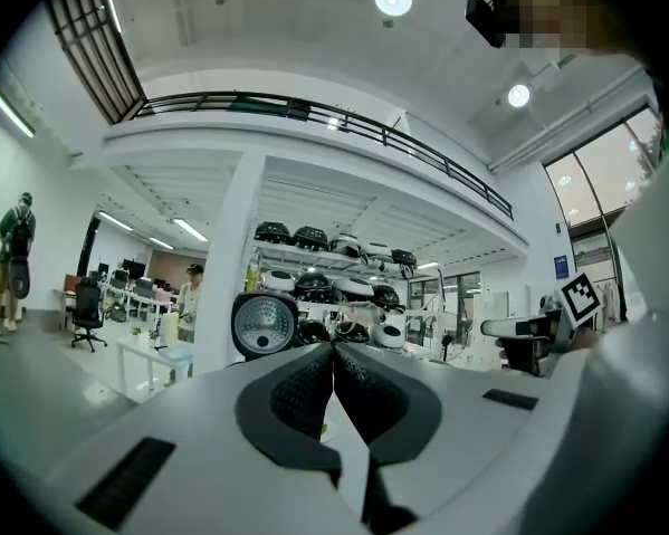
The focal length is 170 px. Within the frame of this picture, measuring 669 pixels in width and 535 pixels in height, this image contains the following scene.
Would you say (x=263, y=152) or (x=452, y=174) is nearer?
(x=263, y=152)

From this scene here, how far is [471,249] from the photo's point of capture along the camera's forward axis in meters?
3.644

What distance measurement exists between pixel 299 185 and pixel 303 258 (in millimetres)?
1071

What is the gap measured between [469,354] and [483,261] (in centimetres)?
256.2

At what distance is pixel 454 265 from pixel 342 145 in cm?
530.4

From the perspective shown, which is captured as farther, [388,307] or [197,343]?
[388,307]

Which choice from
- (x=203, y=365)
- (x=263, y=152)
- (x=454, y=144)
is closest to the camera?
(x=203, y=365)

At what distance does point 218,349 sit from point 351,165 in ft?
6.271

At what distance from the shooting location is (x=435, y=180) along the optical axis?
1.736 m

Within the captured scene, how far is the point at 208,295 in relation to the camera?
0.993 metres

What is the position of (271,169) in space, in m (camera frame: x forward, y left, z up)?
(1.458, 0.611, 0.968)

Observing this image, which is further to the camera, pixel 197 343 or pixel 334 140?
pixel 334 140

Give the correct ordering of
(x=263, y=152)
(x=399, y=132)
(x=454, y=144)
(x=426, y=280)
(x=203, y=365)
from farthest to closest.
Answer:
(x=426, y=280) → (x=454, y=144) → (x=399, y=132) → (x=263, y=152) → (x=203, y=365)

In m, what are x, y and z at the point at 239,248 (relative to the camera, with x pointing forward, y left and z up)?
(1.143, 0.700, 0.139)

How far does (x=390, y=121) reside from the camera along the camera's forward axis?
3.171 meters

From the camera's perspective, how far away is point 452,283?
5.174m

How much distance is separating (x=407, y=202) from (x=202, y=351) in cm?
243.1

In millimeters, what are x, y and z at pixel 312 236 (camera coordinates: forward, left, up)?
(1343, 180, 253)

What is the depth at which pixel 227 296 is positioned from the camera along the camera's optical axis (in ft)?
3.388

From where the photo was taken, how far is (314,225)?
324.1 centimetres

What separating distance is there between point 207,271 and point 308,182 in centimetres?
163.1

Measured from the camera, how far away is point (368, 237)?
3.525m

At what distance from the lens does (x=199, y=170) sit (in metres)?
1.702
